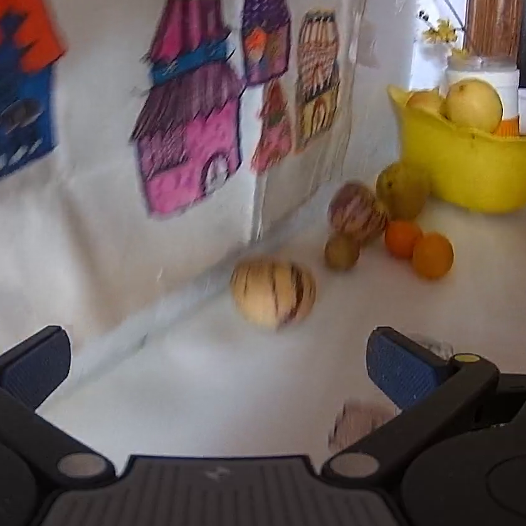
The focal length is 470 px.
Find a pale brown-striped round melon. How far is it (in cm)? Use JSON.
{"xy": [273, 293], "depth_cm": 25.4}
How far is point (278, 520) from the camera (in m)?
0.047
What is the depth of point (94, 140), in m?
0.191
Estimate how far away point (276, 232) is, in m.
0.349
